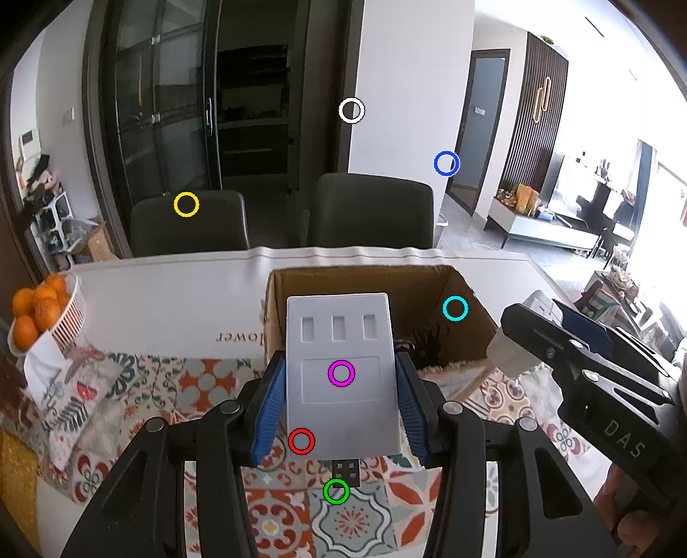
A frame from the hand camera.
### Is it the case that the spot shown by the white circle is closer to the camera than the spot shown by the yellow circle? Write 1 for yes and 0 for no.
0

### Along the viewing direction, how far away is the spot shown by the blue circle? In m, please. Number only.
1.310

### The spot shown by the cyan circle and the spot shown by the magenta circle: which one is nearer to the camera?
spot shown by the magenta circle

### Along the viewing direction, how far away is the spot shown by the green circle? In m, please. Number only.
0.244

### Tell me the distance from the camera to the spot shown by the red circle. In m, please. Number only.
0.099

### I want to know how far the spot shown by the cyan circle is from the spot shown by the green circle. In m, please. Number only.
0.274

